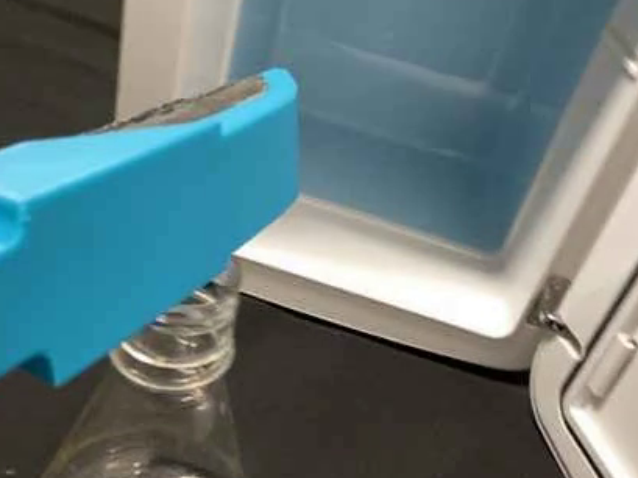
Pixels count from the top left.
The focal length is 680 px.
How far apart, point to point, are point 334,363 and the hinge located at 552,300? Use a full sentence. The distance separating point 334,363 and the hinge located at 552,300 is roughly 12.1 cm.
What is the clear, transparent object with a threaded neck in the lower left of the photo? It is a clear plastic bottle without a cap.
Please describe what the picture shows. The picture shows a bright blue gripper part over the neck of a clear bottle on a dark surface, beside an open white container with a bluish interior.
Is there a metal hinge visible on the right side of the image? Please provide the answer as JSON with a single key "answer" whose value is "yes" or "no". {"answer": "yes"}
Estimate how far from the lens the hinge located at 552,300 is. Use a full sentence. From the look of it, the hinge located at 552,300 is 35.9 cm from the camera.
